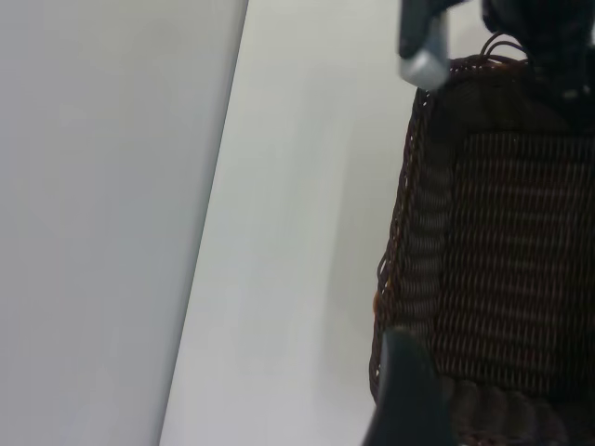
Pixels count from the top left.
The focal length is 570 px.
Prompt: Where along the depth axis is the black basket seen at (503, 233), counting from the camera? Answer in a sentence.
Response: The black basket seen at (503, 233) sits about 0.498 m away.

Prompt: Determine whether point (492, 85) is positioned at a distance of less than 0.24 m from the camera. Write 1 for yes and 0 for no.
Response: 0

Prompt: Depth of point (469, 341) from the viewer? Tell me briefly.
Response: Somewhere near 0.494 m.

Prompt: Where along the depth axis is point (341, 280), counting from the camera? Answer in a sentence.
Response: It's 0.626 m away.

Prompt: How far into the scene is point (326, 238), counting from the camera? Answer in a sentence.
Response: I'd say 0.640 m.

